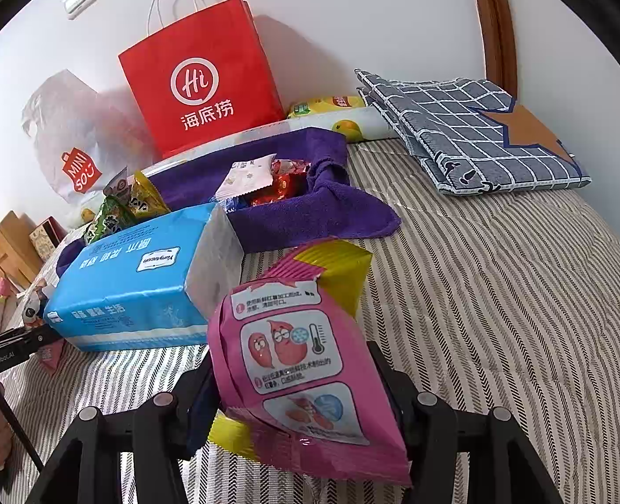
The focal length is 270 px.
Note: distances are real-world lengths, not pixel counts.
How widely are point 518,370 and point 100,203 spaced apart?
1.958 ft

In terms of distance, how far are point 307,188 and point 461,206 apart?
14.4cm

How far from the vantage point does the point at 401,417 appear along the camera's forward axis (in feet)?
0.212

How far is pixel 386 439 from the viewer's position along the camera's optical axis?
57 mm

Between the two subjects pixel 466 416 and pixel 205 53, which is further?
pixel 205 53

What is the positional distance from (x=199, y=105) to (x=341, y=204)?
1.091ft

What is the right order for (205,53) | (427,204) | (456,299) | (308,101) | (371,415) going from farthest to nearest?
1. (308,101)
2. (205,53)
3. (427,204)
4. (456,299)
5. (371,415)

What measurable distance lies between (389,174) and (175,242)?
0.761 ft

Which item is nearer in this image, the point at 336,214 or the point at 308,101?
the point at 336,214

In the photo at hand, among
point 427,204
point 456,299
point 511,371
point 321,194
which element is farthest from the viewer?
point 427,204

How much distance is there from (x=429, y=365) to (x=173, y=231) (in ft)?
0.544

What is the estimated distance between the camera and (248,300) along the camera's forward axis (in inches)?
3.60

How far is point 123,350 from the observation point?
16.1cm

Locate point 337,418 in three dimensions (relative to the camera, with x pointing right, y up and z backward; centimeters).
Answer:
(0.8, -4.6, -6.4)

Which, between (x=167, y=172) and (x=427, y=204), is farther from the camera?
(x=167, y=172)

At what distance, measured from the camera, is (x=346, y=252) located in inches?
4.40

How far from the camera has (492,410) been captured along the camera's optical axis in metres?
0.060

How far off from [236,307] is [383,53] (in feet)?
1.774

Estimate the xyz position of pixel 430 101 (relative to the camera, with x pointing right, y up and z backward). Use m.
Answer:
(0.186, 0.234, -0.340)

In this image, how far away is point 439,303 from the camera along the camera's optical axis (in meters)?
0.147

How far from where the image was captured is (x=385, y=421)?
2.38 inches

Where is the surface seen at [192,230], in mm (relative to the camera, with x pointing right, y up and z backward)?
(-71, 14, -152)

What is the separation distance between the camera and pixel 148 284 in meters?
0.122
